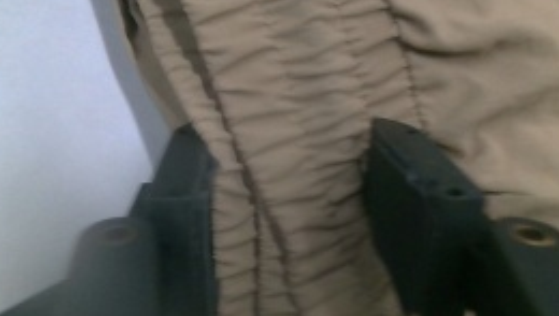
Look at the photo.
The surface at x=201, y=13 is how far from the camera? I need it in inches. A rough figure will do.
3
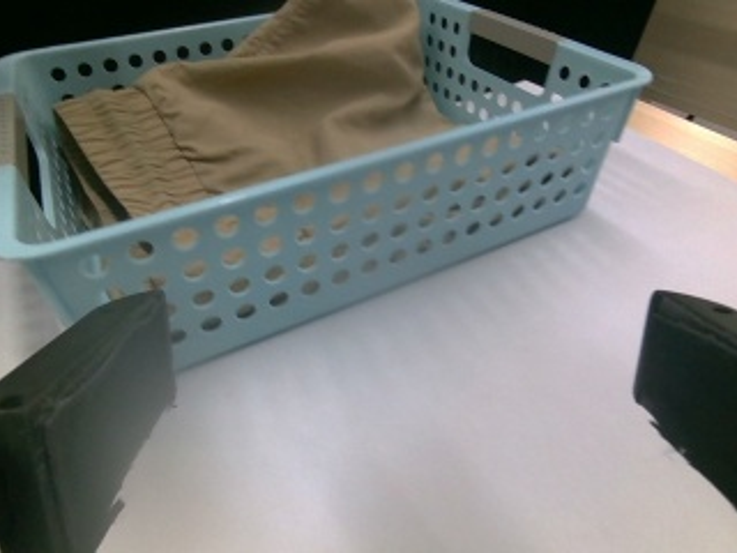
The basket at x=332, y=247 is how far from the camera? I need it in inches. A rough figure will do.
8
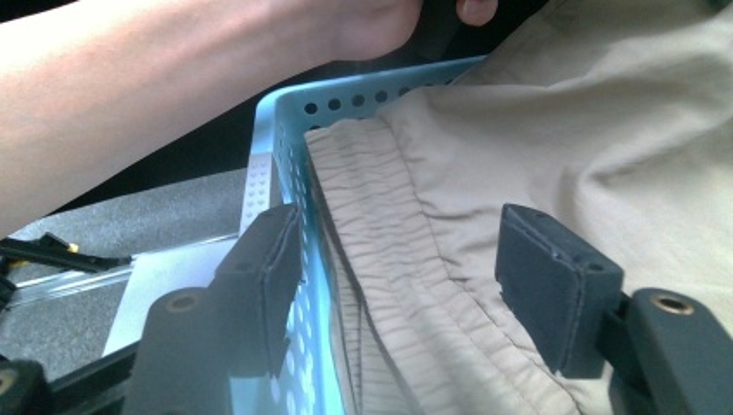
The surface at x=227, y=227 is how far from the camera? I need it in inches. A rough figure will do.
48
